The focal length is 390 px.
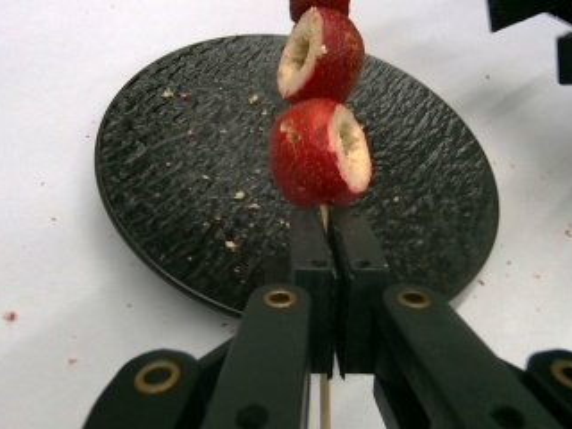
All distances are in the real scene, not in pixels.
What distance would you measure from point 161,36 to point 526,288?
28.7 cm

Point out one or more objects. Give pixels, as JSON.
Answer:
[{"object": "thin wooden skewer", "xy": [324, 213]}]

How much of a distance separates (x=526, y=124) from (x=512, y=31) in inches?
6.09

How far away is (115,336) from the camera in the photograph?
0.503ft

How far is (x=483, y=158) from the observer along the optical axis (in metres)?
0.221

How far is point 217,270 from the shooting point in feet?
0.515

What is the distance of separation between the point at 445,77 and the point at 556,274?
0.178 metres

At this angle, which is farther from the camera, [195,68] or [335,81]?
[195,68]

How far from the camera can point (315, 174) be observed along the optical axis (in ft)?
0.323

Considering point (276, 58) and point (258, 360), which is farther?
point (276, 58)

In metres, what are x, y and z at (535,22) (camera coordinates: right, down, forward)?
(0.262, -0.202, 0.405)

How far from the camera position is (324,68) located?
0.356 feet

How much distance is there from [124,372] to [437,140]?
0.722 feet

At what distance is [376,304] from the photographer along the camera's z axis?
2.95 inches

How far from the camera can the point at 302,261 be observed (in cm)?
8.1

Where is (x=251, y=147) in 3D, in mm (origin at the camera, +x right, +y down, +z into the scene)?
(-19, -37, 216)

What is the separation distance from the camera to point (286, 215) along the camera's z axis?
0.191 metres

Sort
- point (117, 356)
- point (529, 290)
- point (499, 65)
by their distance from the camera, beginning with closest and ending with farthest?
point (117, 356)
point (529, 290)
point (499, 65)
